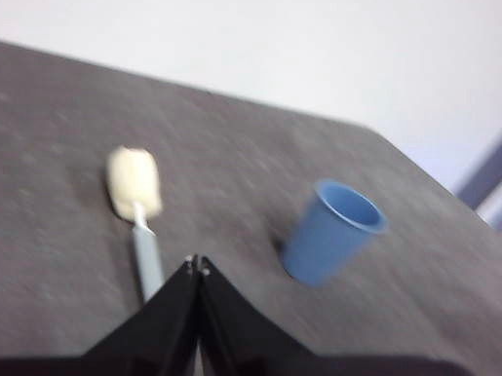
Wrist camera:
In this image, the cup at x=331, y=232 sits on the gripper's right.
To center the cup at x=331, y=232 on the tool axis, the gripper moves 0.142 m right and 0.142 m down.
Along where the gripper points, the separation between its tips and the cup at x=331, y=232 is 0.307 m.
